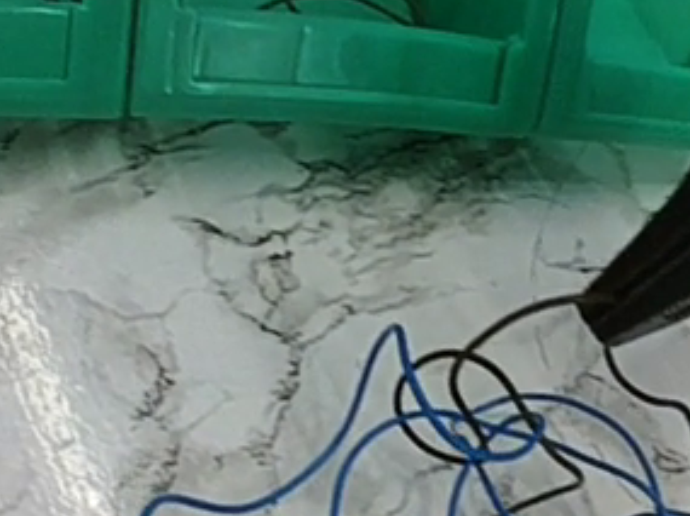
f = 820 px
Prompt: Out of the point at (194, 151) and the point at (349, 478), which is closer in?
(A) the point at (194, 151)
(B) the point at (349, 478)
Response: (B) the point at (349, 478)

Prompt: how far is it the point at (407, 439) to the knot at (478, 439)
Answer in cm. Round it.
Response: 2 cm

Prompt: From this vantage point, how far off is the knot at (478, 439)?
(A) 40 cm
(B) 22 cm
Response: (B) 22 cm

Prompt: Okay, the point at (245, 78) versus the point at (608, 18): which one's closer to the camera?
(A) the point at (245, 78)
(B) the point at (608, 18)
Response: (A) the point at (245, 78)

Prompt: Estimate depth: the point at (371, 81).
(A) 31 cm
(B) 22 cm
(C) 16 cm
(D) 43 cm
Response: (B) 22 cm

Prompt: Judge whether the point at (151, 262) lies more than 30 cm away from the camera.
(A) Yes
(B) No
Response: (B) No

